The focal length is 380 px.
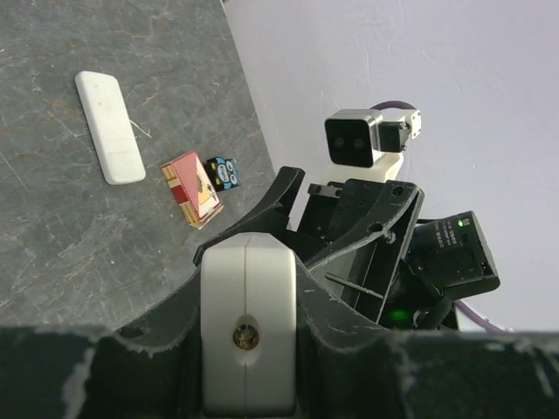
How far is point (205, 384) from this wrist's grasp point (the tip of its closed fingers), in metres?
0.075

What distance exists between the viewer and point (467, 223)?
0.307 meters

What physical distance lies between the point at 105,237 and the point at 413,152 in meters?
0.577

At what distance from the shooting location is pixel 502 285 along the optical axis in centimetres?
71.2

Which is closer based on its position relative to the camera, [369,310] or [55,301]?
[369,310]

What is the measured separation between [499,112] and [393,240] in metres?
0.557

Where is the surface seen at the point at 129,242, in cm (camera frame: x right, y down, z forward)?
(-17.5, 3.8, 42.9)

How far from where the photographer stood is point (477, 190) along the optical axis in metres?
0.706

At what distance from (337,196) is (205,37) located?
21.38 inches

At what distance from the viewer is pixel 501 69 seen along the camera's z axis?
2.177 feet

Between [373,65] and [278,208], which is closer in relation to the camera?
[278,208]

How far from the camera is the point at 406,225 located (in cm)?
25.2

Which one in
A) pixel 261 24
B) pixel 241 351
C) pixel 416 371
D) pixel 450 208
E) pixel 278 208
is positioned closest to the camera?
pixel 416 371

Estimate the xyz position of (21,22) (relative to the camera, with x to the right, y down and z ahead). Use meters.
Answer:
(-0.269, -0.195, 0.375)

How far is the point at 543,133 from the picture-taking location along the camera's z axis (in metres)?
0.654

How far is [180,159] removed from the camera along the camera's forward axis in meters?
0.515

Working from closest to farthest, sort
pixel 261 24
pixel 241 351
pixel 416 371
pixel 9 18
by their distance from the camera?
pixel 416 371 < pixel 241 351 < pixel 9 18 < pixel 261 24

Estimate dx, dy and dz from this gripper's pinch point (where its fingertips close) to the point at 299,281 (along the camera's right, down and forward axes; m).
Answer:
(0.016, 0.002, -0.036)

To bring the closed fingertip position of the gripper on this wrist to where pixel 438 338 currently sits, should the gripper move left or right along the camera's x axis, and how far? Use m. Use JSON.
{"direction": "right", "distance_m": 0.027}

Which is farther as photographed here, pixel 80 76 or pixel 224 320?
pixel 80 76

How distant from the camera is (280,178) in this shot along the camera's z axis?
31.4 cm

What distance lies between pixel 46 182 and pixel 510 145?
710 millimetres

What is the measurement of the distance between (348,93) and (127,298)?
580 mm

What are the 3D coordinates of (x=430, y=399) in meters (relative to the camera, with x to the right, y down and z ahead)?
(0.015, 0.020, 0.039)

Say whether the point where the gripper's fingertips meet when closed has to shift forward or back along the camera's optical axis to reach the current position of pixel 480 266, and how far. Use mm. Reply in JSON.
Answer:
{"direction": "forward", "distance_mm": 152}

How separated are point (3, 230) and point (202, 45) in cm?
49.8

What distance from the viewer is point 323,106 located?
79.4 centimetres
